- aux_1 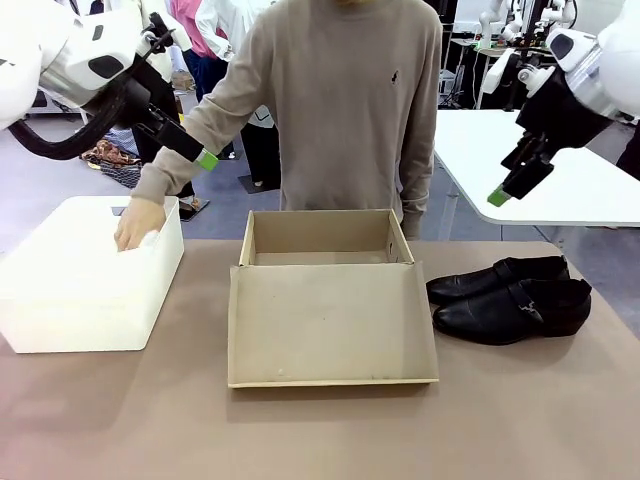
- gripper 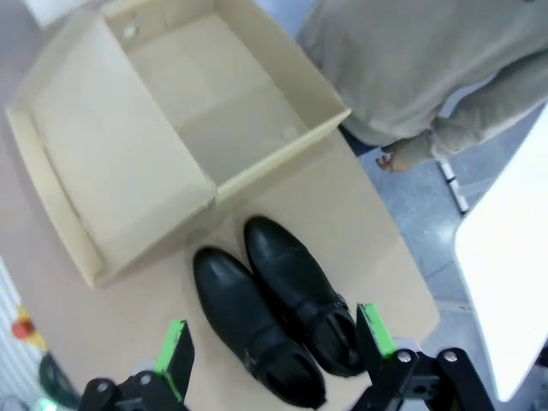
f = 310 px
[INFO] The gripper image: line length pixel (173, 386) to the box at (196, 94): 0.458 metres
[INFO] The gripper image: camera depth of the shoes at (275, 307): 0.396 metres
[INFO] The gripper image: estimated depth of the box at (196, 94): 0.466 metres
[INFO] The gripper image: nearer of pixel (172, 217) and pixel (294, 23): pixel (172, 217)
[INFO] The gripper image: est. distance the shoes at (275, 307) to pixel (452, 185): 1.667 metres
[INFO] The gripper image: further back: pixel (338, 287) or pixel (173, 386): pixel (338, 287)
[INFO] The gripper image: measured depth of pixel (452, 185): 1.647 metres
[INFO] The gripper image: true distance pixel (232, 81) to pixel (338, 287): 0.378 metres
